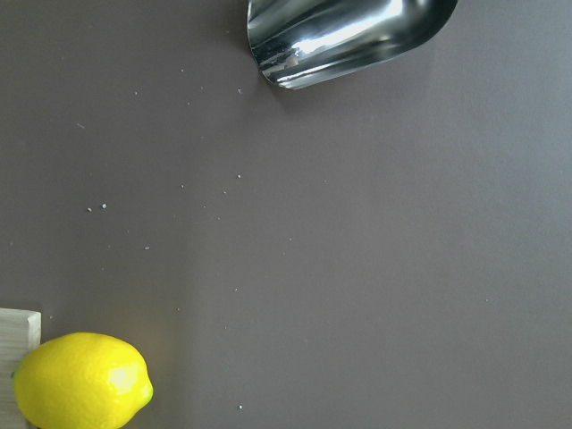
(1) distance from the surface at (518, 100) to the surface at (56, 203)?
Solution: 364 mm
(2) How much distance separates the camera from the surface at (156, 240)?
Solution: 317 mm
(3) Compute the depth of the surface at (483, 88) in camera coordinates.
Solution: 321 mm
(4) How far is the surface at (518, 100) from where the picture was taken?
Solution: 323 mm
